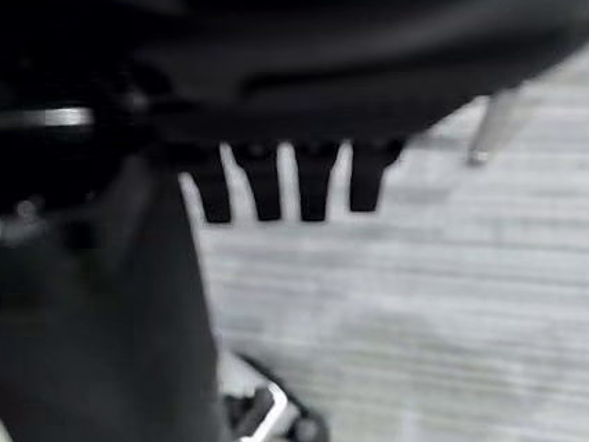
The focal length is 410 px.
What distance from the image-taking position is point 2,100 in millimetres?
63

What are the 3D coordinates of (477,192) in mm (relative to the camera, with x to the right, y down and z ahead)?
(308, -47, 688)

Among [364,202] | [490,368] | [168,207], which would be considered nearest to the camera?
[168,207]

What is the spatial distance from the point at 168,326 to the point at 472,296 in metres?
0.614

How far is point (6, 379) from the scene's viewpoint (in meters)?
0.073

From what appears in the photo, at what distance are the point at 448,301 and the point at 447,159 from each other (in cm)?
26.2

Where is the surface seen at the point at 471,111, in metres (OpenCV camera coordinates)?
(0.327, -0.203, 0.768)

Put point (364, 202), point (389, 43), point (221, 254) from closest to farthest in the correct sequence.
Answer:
point (389, 43)
point (364, 202)
point (221, 254)

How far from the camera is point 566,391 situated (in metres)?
0.525

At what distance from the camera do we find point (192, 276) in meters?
0.087

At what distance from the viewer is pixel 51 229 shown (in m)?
0.061

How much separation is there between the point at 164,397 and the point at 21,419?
1.02 inches

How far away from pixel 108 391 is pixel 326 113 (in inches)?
2.58

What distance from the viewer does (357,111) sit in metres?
0.064

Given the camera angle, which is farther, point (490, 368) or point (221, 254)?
point (221, 254)

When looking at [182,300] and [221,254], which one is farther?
[221,254]

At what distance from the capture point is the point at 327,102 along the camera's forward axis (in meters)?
0.062

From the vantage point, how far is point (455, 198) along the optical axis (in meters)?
0.696

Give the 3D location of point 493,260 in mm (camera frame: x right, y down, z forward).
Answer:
(308, 61, 630)

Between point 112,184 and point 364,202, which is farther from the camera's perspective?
point 364,202

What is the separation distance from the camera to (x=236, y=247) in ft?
2.551

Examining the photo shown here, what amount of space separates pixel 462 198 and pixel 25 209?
0.708 m

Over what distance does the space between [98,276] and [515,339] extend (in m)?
0.630
